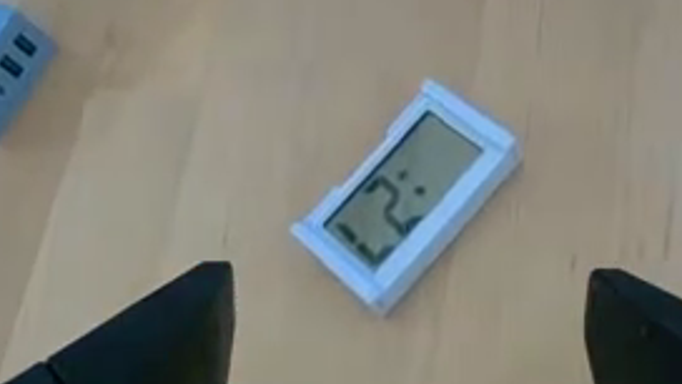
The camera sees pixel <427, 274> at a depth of 9in.
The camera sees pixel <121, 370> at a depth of 3in.
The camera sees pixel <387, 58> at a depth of 10in.
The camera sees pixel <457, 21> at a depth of 10in.
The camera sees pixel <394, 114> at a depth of 10in.
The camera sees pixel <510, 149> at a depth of 9in.
